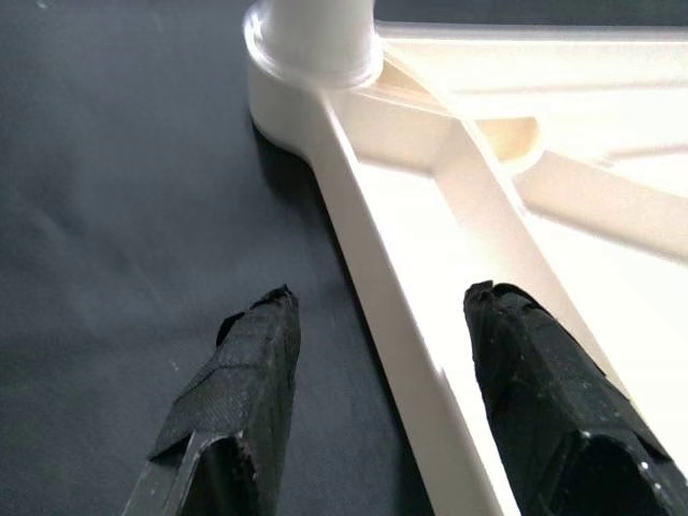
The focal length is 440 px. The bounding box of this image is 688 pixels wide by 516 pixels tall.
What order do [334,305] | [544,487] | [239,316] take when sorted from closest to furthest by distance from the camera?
[544,487]
[239,316]
[334,305]

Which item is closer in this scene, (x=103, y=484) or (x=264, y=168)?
(x=103, y=484)

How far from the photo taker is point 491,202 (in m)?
0.17

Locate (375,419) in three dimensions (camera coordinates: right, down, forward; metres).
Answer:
(0.010, 0.049, 0.129)

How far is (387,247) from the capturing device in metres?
0.13

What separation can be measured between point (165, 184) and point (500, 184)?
4.93 inches

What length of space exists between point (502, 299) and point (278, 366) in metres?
0.04

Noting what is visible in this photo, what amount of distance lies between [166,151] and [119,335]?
0.07 m

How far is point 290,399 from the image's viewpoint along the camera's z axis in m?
0.08

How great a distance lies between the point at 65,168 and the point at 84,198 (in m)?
0.01

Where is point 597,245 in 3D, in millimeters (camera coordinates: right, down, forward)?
(116, -4, 196)

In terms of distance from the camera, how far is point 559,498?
6.1cm

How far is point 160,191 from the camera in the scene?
0.16 meters

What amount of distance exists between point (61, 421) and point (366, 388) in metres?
0.08

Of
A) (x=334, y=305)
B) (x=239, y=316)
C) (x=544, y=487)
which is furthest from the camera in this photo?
(x=334, y=305)

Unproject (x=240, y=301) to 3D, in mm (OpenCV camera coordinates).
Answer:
(-33, 15, 141)

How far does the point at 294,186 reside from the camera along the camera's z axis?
0.566 feet

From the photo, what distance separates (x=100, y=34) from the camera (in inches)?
7.46

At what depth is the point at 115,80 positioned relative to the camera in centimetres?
17.9

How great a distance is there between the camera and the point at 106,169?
156 millimetres

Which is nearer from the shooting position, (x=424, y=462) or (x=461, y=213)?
(x=424, y=462)

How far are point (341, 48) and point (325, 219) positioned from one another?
62 millimetres

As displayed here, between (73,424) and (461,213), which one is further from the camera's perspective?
(461,213)
